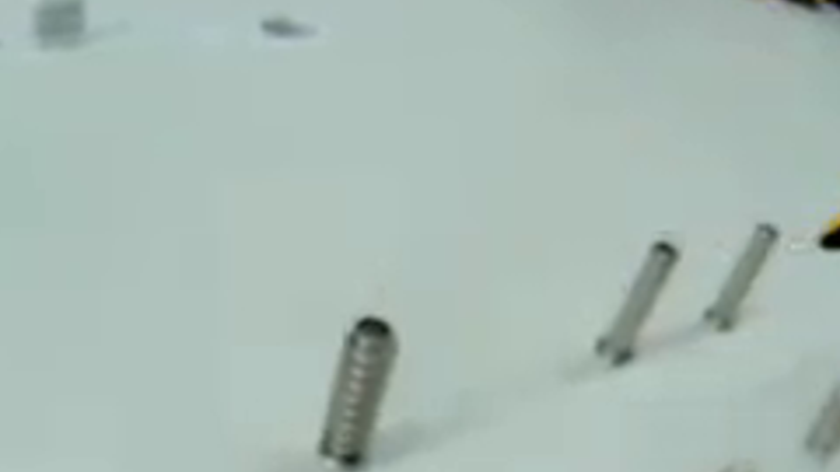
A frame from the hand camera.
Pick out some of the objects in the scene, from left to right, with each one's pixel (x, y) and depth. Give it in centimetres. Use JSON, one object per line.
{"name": "metal spring", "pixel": [365, 365], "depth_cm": 20.5}
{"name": "metal spring", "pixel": [617, 344], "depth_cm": 30.7}

